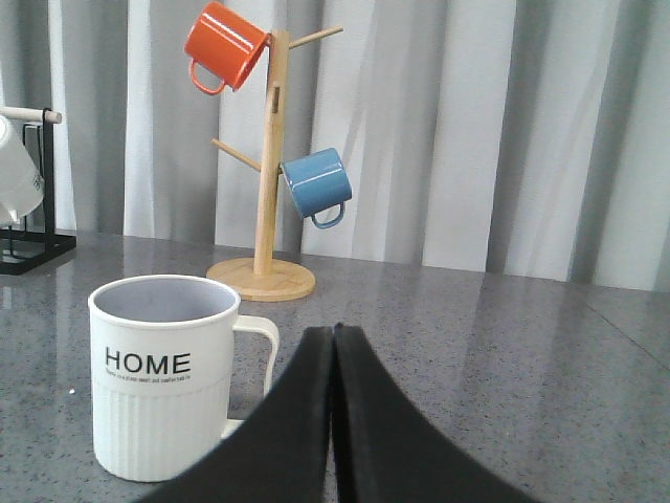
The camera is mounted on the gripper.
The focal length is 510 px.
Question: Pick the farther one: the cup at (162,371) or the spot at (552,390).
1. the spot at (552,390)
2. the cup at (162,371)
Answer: 1

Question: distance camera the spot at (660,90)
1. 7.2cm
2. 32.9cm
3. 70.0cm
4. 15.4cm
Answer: 3

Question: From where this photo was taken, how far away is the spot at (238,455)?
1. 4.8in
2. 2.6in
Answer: 2

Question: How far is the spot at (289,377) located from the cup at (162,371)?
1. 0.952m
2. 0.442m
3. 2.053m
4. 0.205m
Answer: 4

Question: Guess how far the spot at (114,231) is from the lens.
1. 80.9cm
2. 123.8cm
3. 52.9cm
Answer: 1

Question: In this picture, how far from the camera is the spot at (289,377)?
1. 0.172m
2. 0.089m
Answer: 2

